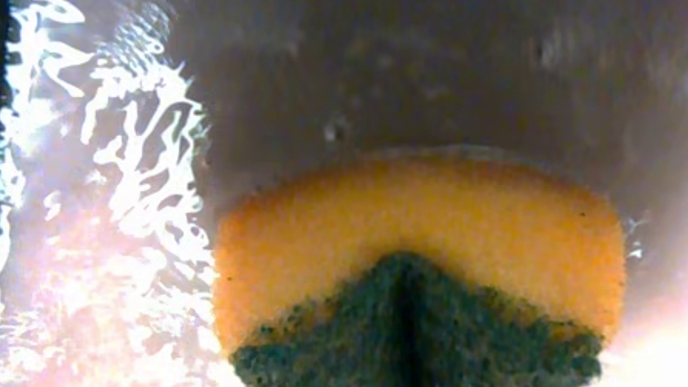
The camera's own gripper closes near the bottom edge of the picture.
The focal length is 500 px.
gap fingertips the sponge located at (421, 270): 39 mm
